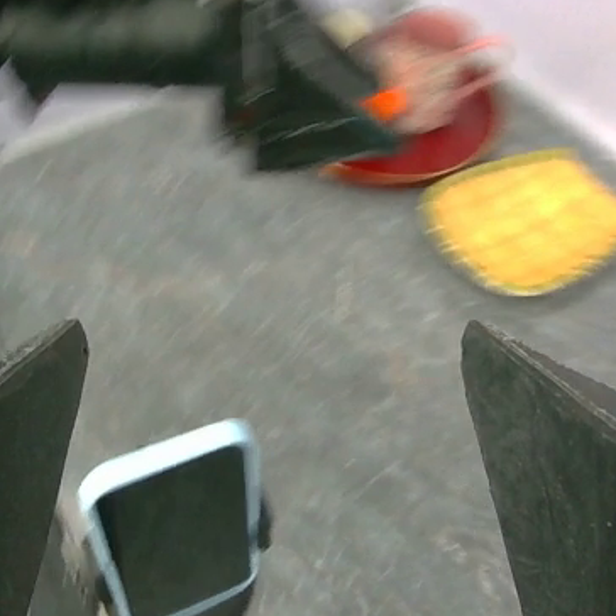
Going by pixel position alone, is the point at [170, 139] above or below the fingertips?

above

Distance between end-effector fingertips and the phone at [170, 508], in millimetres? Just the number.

171

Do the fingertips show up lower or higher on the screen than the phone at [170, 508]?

higher

